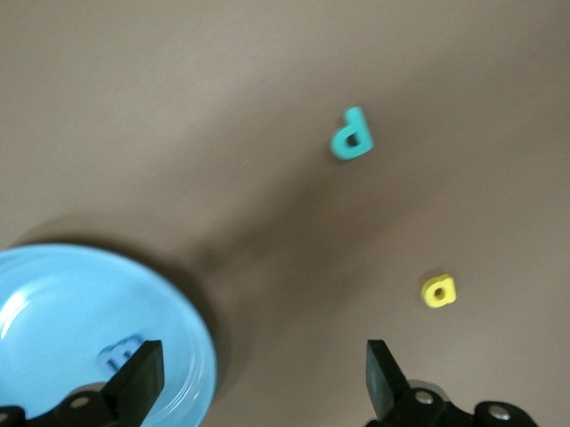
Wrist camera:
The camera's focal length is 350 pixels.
Prompt: Which side would I find the blue plate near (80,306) on relative to my fingers, left or right?
Response: left

Prompt: Approach-axis distance from fingertips to the blue plate, please. Use cm. Leave out the unit.
Response: 8.2

